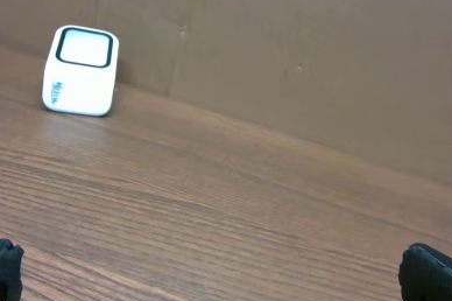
Prompt: How wide is the scanner at (80, 71) where the fingers would close on it? Answer in a sentence.
Response: The estimated width of the scanner at (80, 71) is 8.9 cm.

Prompt: What depth would a depth sensor at the camera report for the scanner at (80, 71)? Answer in a sentence.
Response: In this image, the depth of the scanner at (80, 71) is roughly 49.9 cm.

